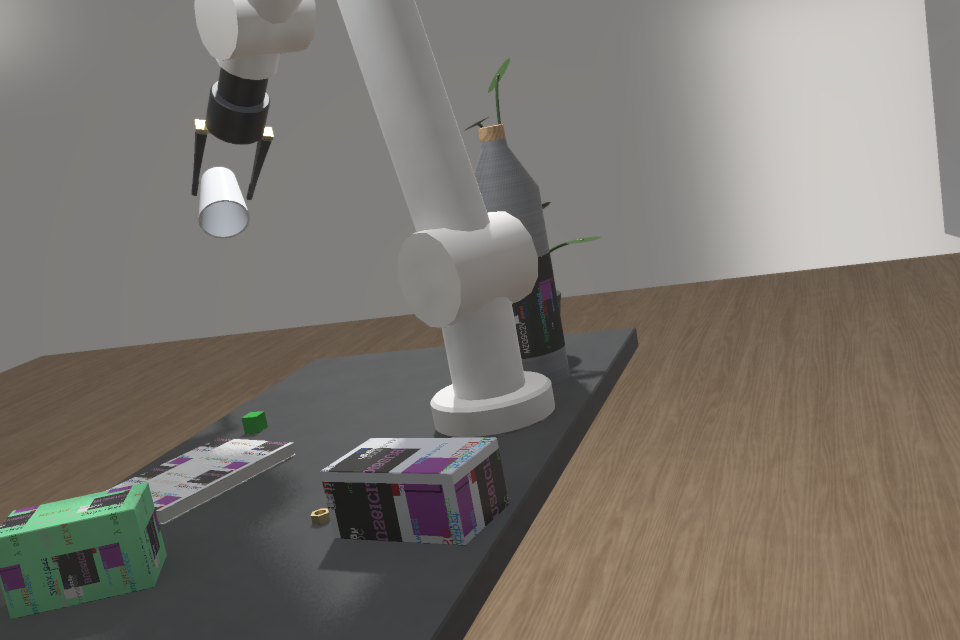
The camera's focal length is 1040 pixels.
Query: Depth estimate for the block seen at (254, 422), please. Round it. Don't use digits.
Result: One hundred twenty-six centimetres
Query: Distance of the surface at (404, 324) from the lens? Round it. Don't use digits.
Result: Five hundred eighty-one centimetres
Query: Need the farther of the book seen at (208, 473) and the box seen at (416, 490) from the camera.
Result: The book
Query: Which one is less deep in the scene, the surface at (154, 450) or the surface at (160, 524)?
Result: The surface at (160, 524)
Query: Range to the surface at (282, 349)? Round it. Don't use digits.
Result: Five hundred seventy-four centimetres
